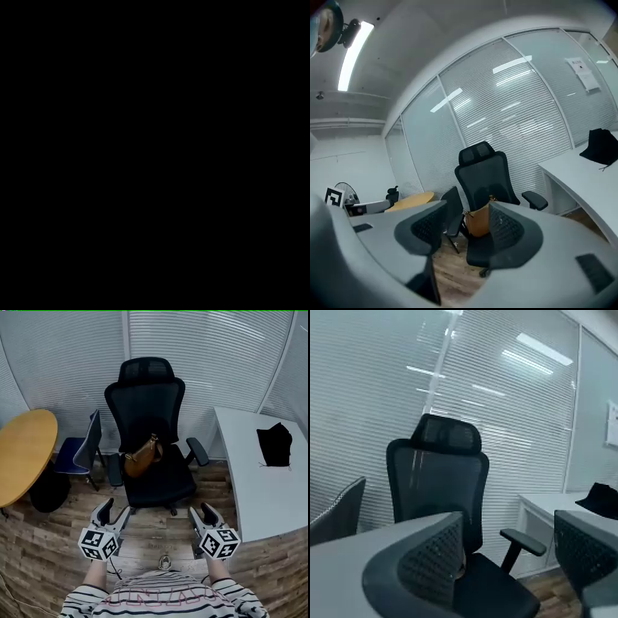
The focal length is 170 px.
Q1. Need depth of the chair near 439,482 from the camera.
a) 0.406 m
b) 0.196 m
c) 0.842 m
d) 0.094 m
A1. c

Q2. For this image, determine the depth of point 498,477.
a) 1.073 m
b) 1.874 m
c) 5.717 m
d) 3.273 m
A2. a

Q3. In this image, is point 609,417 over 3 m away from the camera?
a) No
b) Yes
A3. a

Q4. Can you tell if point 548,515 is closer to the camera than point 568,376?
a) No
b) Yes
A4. b

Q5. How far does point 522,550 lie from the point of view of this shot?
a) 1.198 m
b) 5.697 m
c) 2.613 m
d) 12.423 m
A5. a

